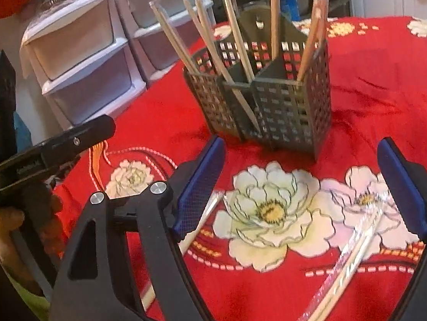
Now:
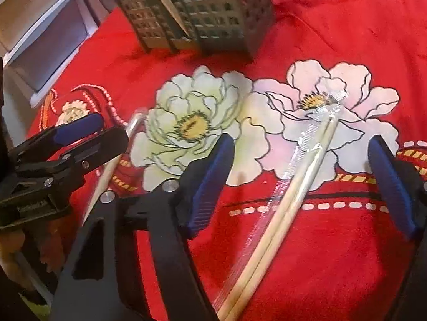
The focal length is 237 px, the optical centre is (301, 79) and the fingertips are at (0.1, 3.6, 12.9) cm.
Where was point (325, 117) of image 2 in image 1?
[374, 211]
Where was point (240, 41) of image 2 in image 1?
[308, 146]
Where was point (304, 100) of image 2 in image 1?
[359, 198]
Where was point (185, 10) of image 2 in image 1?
[262, 115]
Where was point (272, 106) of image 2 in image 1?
[335, 201]
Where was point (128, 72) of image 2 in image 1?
[196, 151]
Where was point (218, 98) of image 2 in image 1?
[291, 191]
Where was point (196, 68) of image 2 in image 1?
[268, 162]
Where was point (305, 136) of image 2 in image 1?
[360, 223]
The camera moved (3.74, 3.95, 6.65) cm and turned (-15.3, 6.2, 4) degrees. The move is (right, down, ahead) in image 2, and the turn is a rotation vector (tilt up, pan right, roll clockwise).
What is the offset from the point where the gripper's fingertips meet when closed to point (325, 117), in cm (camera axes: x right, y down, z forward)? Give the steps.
Match in image 1: (374, 211)
Lens distortion: too large to triangulate
Estimated depth ≈ 15.7 cm
Right of the camera = (x − centre x) × depth ÷ focal length = (325 − 301) × 15.7 ÷ 237 = 1.6 cm
Down from the camera = (y − centre y) × depth ÷ focal length = (117 − 79) × 15.7 ÷ 237 = 2.5 cm
Offset = (right, down, depth) − fingertips = (1.6, 2.5, 15.7) − (0.1, 3.6, 12.9) = (1.5, -1.1, 2.8) cm
Between the fingers? no
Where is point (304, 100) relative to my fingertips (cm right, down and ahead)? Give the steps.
Match in image 1: (359, 198)
Lens distortion: too large to triangulate
Estimated depth ≈ 17.1 cm
Right of the camera = (x − centre x) × depth ÷ focal length = (304 − 301) × 17.1 ÷ 237 = 0.2 cm
Down from the camera = (y − centre y) × depth ÷ focal length = (100 − 79) × 17.1 ÷ 237 = 1.5 cm
Offset = (right, down, depth) − fingertips = (0.2, 1.5, 17.1) − (0.1, 3.6, 12.9) = (0.1, -2.1, 4.2) cm
Between the fingers? no
